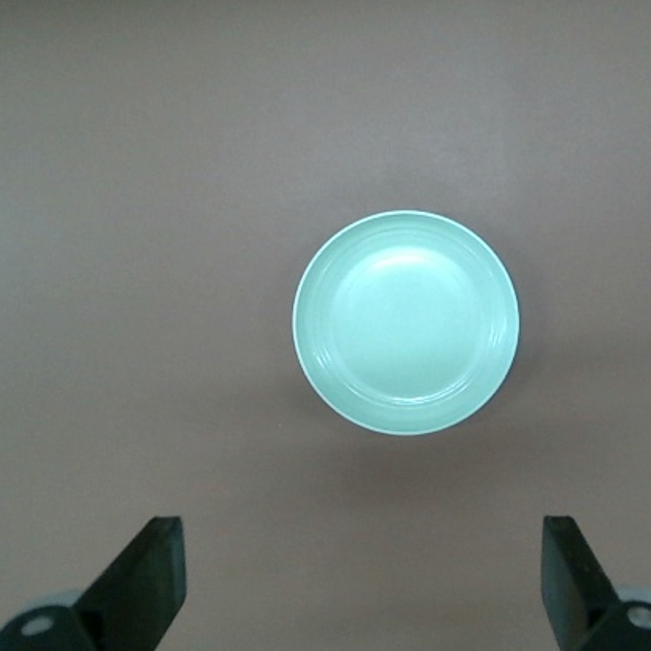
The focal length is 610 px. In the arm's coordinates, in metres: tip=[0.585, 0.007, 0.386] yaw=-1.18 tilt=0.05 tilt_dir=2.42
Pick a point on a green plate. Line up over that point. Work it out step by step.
Green plate: pixel (407, 320)
Where the gripper would land: (411, 322)
Gap right in the picture ≈ -0.005 m
Gap up in the picture ≈ 0.002 m
Picture right, in the arm's axes = (cos(yaw), sin(yaw)) = (cos(-1.18), sin(-1.18)) = (0.381, -0.925)
Picture up, in the arm's axes = (-sin(yaw), cos(yaw)) = (0.925, 0.381)
Move = gap right * picture right + gap up * picture up = -0.005 * (0.381, -0.925) + 0.002 * (0.925, 0.381) = (0.000, 0.005) m
New position = tip + move = (0.585, 0.007) + (0.000, 0.005) = (0.585, 0.012) m
Distance to move = sqrt(0.000^2 + 0.005^2) = 0.005 m
Lined up before moving (within 0.02 m)? 0.005 < 0.02, so yes
